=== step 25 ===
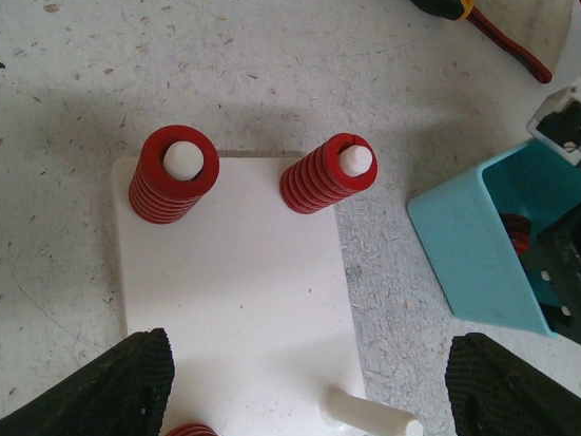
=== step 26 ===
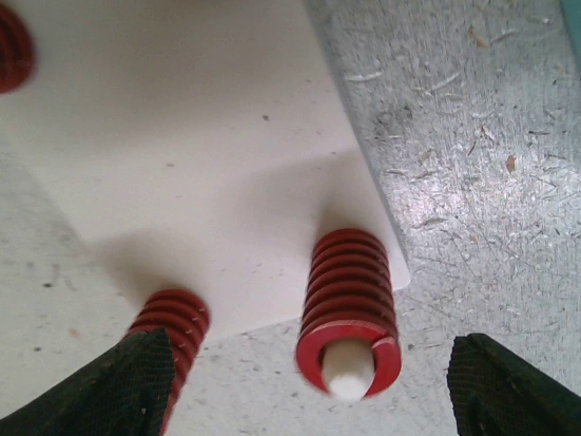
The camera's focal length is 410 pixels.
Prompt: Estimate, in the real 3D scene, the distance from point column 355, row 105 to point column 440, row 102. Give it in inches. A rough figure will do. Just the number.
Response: 1

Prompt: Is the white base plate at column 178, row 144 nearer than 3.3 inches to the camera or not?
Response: No

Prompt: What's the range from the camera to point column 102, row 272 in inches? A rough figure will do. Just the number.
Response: 8

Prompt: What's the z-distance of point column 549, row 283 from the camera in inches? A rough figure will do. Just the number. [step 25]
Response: 9

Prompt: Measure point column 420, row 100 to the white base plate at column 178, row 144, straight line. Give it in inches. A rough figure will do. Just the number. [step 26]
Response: 3

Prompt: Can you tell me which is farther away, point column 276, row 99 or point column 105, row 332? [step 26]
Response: point column 105, row 332

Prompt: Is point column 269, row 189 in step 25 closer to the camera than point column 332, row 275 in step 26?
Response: No

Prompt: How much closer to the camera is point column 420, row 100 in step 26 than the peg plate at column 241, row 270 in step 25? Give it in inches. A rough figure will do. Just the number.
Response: 3

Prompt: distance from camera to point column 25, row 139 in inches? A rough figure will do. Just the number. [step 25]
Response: 8

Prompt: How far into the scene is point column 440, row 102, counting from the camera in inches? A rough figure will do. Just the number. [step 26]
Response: 6

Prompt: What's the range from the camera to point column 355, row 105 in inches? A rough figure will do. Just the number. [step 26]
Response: 6

